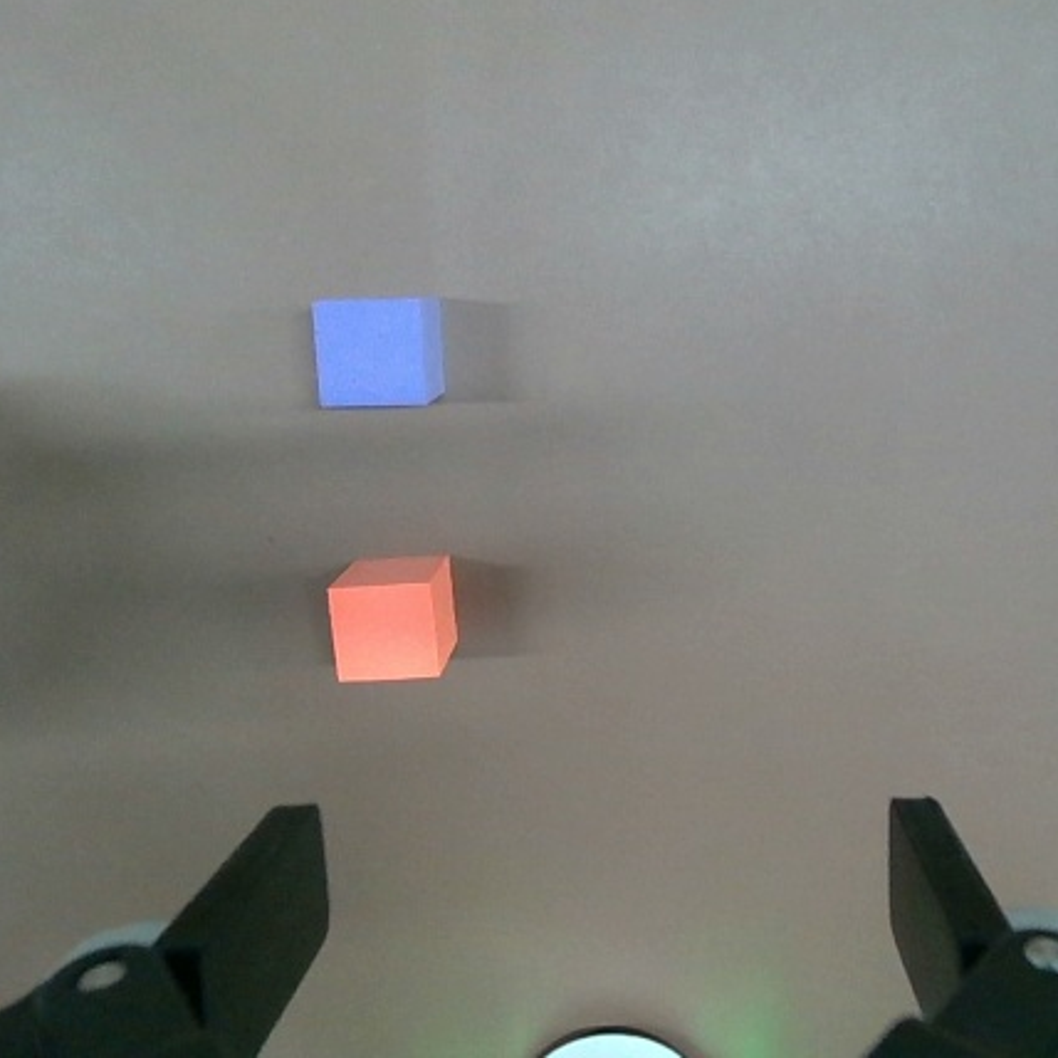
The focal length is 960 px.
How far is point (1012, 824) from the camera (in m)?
0.676
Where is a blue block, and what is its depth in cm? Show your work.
Position in the image: (376, 347)
Edge pixels: (316, 355), (442, 350)
Span in the image = sqrt((442 - 316)^2 + (355 - 350)^2) = 126 px
Physical span: about 7.0 cm
Distance from the camera = focal length * physical span / span in the image = 960 * 7.0 / 126 = 53.3 cm
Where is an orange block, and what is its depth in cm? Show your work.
Position in the image: (394, 606)
Edge pixels: (332, 621), (453, 616)
Span in the image = sqrt((453 - 332)^2 + (621 - 616)^2) = 121 px
Physical span: about 7.1 cm
Distance from the camera = focal length * physical span / span in the image = 960 * 7.1 / 121 = 56.3 cm
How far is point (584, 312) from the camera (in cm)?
59.5
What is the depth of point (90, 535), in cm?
61.4
